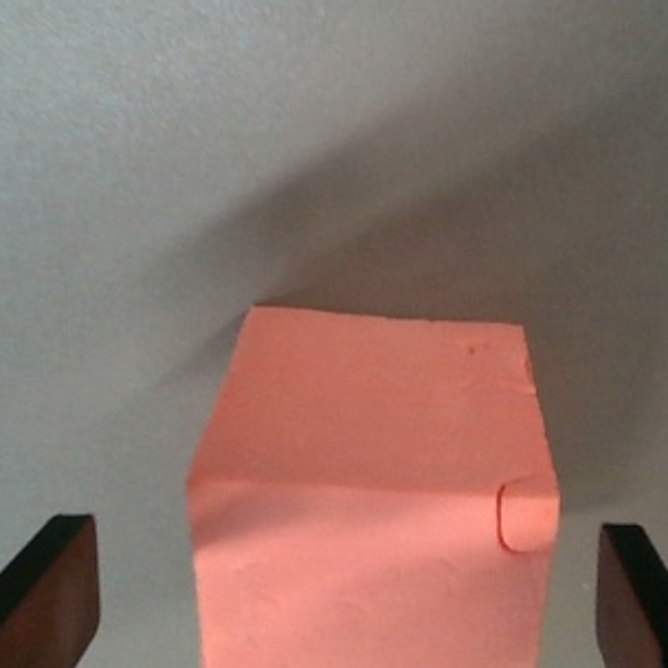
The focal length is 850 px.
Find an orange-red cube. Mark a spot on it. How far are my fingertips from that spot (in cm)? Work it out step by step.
Where the fingertips would meet: pixel (349, 566), depth ≈ 16.4 cm
Orange-red cube: pixel (370, 532), depth ≈ 14.4 cm
Forward = object depth − fingertip depth = 14.4 − 16.4 = -2.0 cm
Right of the fingertips ≈ 0.5 cm
Down from the fingertips ≈ -1.3 cm
Straight-line distance = √(forward² + right² + down²) = √((-2.0)² + 0.5² + (-1.3)²) = 2.4 cm
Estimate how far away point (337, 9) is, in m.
0.17
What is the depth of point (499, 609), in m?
0.15
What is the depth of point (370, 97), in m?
0.17
